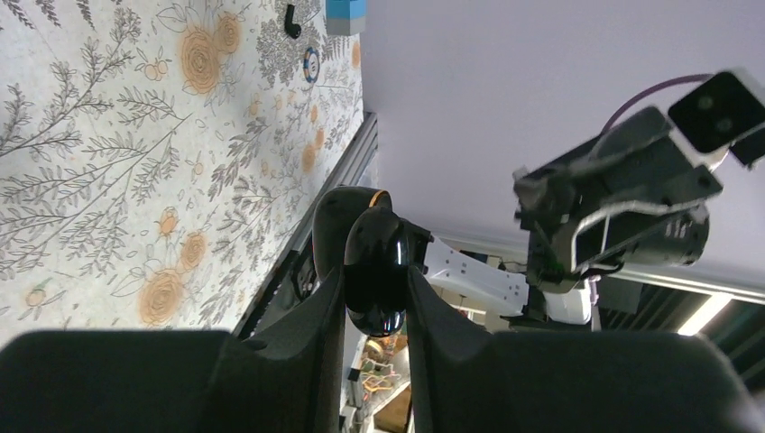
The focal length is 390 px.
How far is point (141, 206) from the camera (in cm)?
24.7
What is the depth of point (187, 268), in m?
0.299
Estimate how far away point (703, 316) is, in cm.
287.9
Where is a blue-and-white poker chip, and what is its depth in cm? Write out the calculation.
Position in the image: (311, 63)
Endpoints: (311, 48), (311, 82)
Size in the image = 82 − 48 = 34 px
True size ≈ 3.8 cm
Distance = focal length × true size / size in the image = 390 × 3.8 / 34 = 43.6 cm
